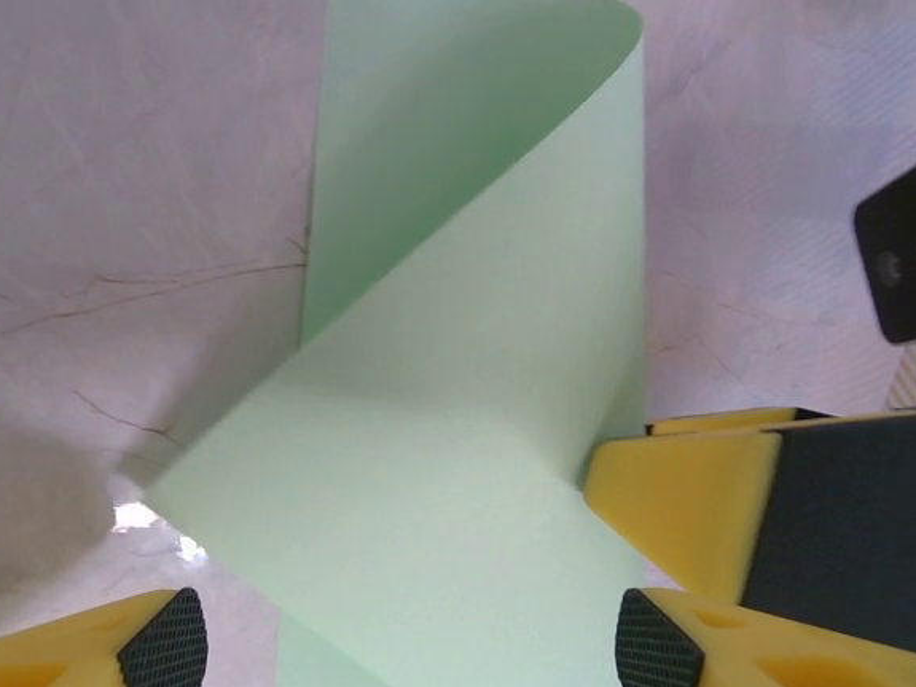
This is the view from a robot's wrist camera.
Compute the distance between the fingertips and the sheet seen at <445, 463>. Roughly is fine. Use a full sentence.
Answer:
The distance separating the sheet seen at <445, 463> from the fingertips is 49 millimeters.
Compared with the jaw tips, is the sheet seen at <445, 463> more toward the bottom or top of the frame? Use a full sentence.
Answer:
The sheet seen at <445, 463> is nearer the top of the frame than the jaw tips.
